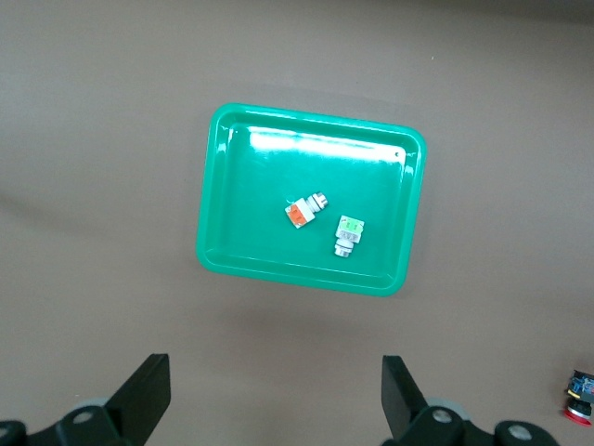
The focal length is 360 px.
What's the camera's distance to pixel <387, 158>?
Roughly 571 mm.

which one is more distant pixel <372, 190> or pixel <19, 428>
Pixel <372, 190>.

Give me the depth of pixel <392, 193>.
Roughly 576 mm.

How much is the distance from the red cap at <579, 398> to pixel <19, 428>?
Roughly 746 mm.

